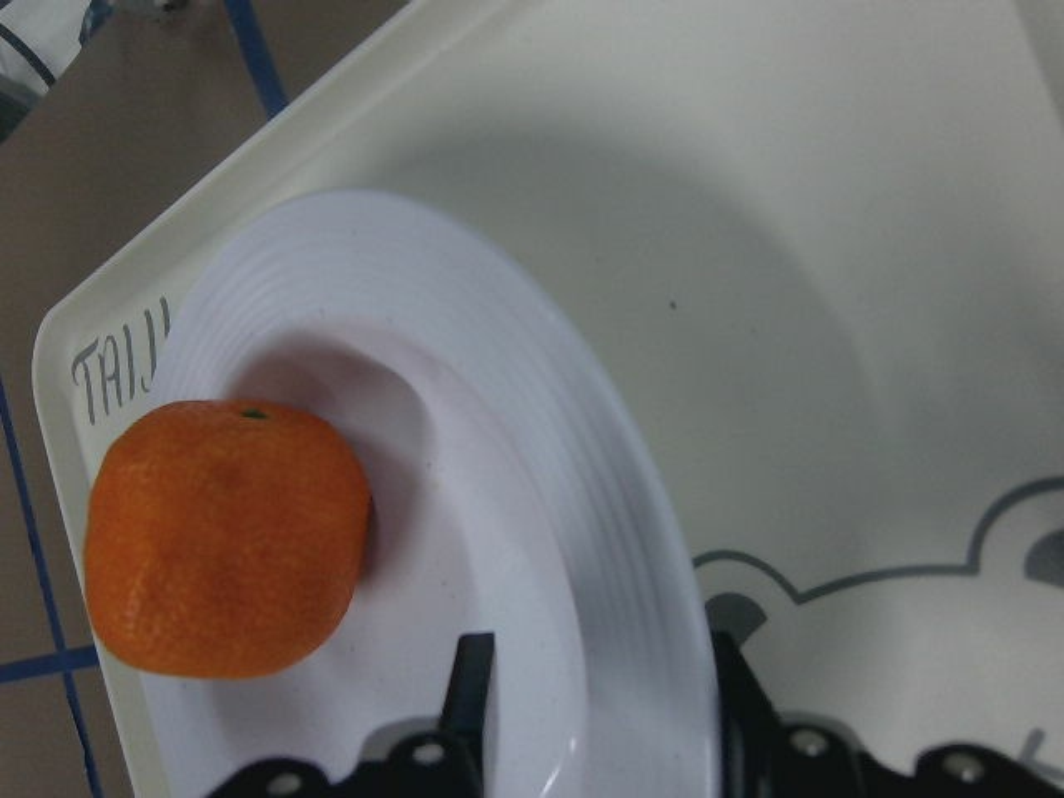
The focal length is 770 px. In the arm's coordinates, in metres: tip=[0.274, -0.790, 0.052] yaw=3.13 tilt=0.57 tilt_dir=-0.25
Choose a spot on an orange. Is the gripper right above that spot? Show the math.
Orange: at (230, 506)
Spot straight below the gripper: (671, 627)
Error right in the picture ≈ -0.080 m
Error up in the picture ≈ 0.035 m
Picture right, in the arm's axes = (cos(yaw), sin(yaw)) = (cos(3.13), sin(3.13)) = (-1.000, 0.012)
Picture up, in the arm's axes = (-sin(yaw), cos(yaw)) = (-0.012, -1.000)
Move = error right * picture right + error up * picture up = -0.080 * (-1.000, 0.012) + 0.035 * (-0.012, -1.000) = (0.080, -0.036) m
New position = tip + move = (0.274, -0.790) + (0.080, -0.036) = (0.354, -0.826) m
Distance to move = sqrt(0.080^2 + (-0.036)^2) = 0.088 m
Lined up (within 0.02 m)? 0.088 >= 0.02, so no
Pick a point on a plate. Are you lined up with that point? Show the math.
Plate: at (356, 308)
Spot straight below the gripper: (671, 627)
Error right in the picture ≈ -0.045 m
Error up in the picture ≈ 0.078 m
Picture right, in the arm's axes = (cos(yaw), sin(yaw)) = (cos(3.13), sin(3.13)) = (-1.000, 0.012)
Picture up, in the arm's axes = (-sin(yaw), cos(yaw)) = (-0.012, -1.000)
Move = error right * picture right + error up * picture up = -0.045 * (-1.000, 0.012) + 0.078 * (-0.012, -1.000) = (0.044, -0.079) m
New position = tip + move = (0.274, -0.790) + (0.044, -0.079) = (0.318, -0.869) m
Distance to move = sqrt(0.044^2 + (-0.079)^2) = 0.090 m
Lined up (within 0.02 m)? 0.090 >= 0.02, so no
